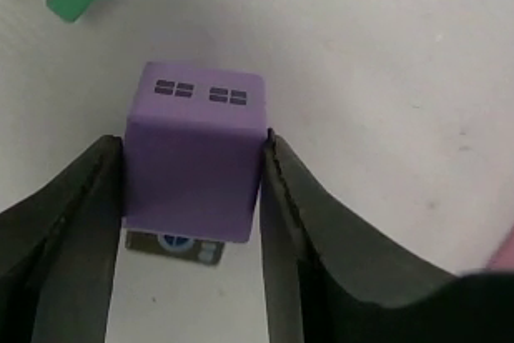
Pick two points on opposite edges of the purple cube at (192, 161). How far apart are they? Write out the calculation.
Real size ≈ 3.9 cm
Edge pixels: (183, 235), (204, 68)
Size in the image = √((204 − 183)² + (235 − 68)²) = 168 px
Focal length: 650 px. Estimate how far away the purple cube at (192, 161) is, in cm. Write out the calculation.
Depth = focal length × real size ÷ size in the image = 650 × 3.9 ÷ 168 = 15.1 cm
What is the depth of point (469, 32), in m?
0.206
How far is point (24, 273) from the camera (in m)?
0.074
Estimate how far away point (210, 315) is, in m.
0.239
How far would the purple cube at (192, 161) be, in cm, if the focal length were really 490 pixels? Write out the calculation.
Depth = focal length × real size ÷ size in the image = 490 × 3.9 ÷ 168 = 11.4 cm
